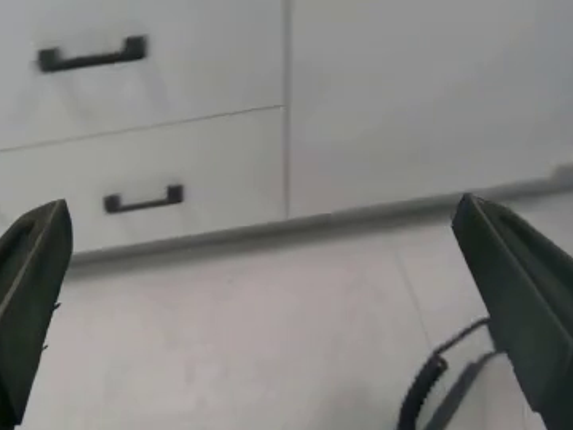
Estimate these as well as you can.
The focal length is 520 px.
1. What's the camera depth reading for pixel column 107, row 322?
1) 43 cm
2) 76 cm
2
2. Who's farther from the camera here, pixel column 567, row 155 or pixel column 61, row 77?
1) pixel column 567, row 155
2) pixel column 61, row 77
1
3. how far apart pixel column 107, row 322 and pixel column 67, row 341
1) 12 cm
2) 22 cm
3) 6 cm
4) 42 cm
3
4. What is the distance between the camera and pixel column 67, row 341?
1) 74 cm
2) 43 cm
1
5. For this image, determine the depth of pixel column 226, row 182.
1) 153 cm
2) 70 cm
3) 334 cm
2
